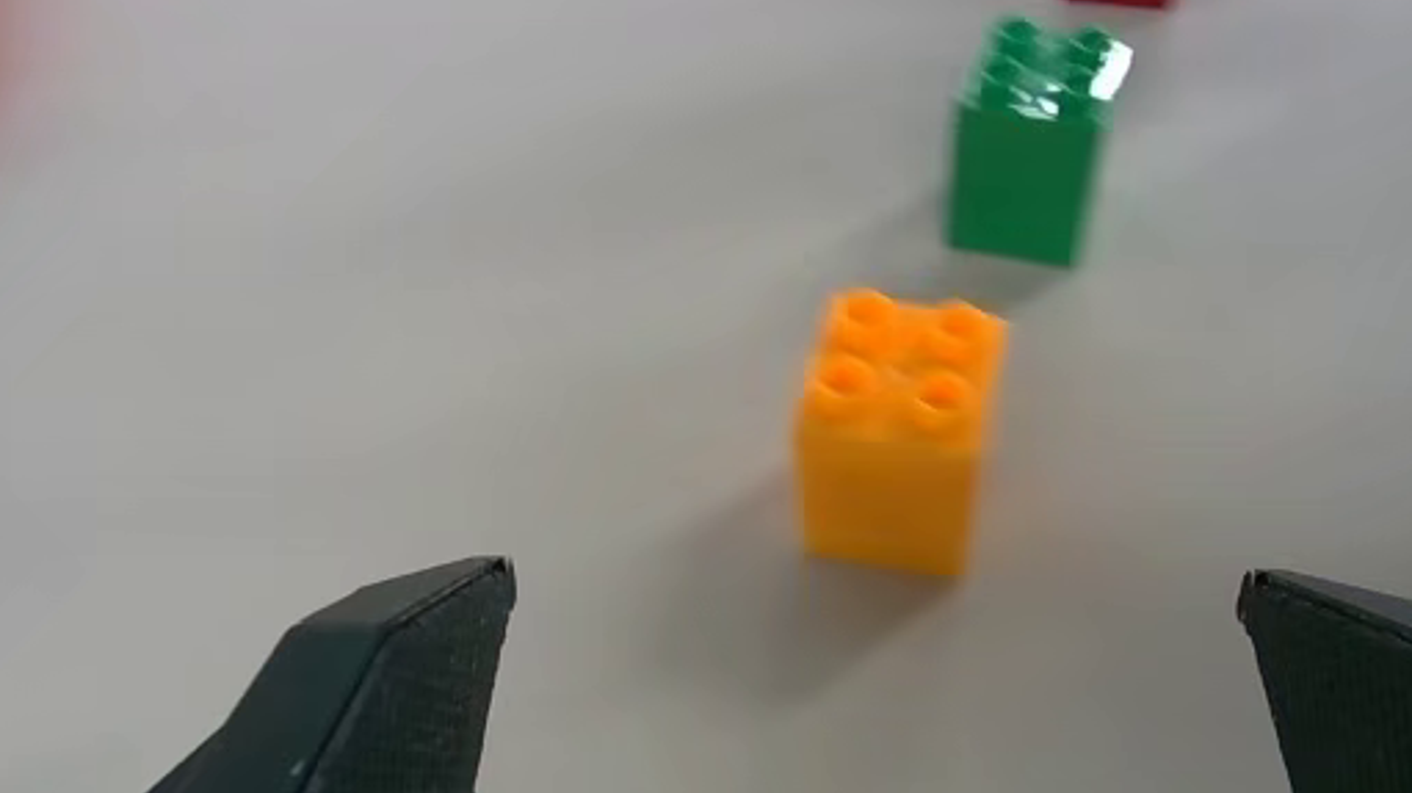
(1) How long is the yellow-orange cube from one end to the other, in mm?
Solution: 48
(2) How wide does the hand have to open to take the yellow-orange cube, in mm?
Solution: 34
